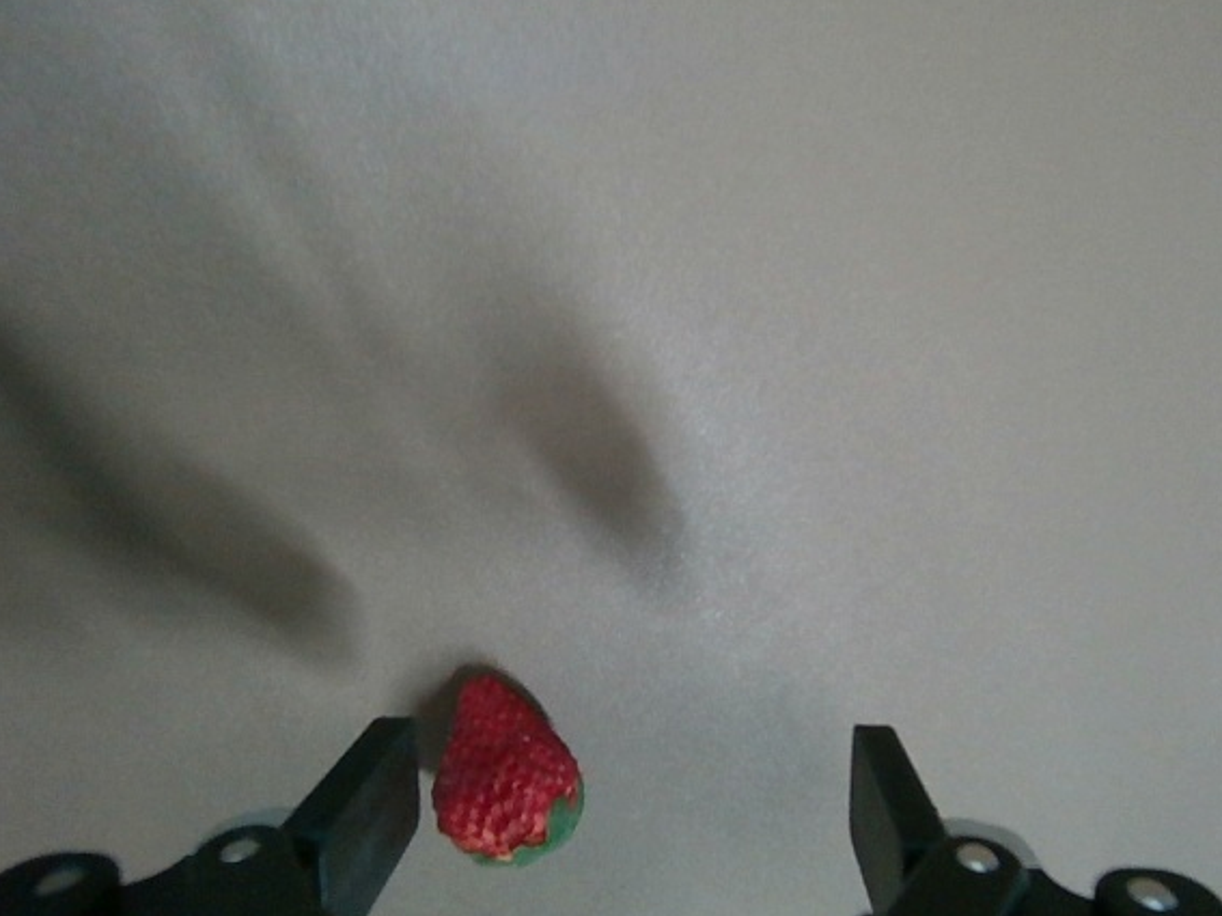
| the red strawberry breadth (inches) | 1.1 |
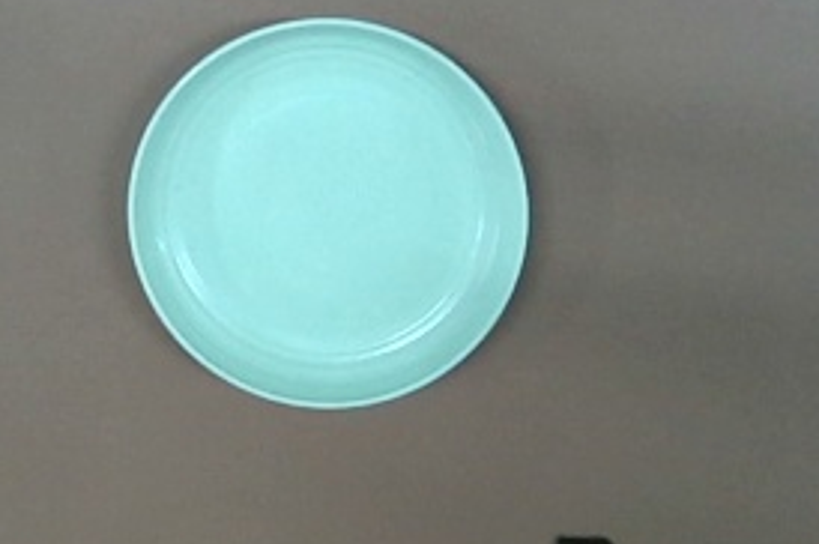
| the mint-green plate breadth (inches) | 7.8 |
